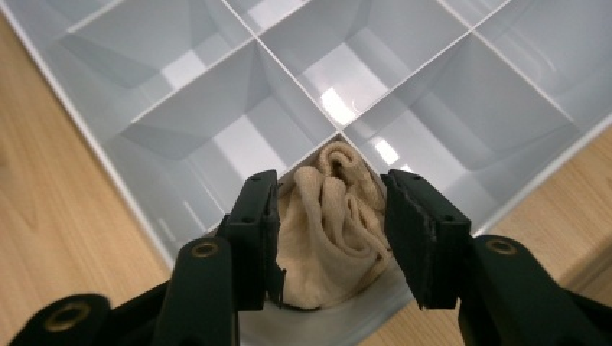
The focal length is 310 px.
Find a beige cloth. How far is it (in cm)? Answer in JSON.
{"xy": [334, 254], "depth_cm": 12.4}
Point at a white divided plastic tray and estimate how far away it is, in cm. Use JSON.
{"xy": [210, 88], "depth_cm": 15.4}
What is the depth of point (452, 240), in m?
0.069
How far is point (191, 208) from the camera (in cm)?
16.0
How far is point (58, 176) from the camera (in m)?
0.196
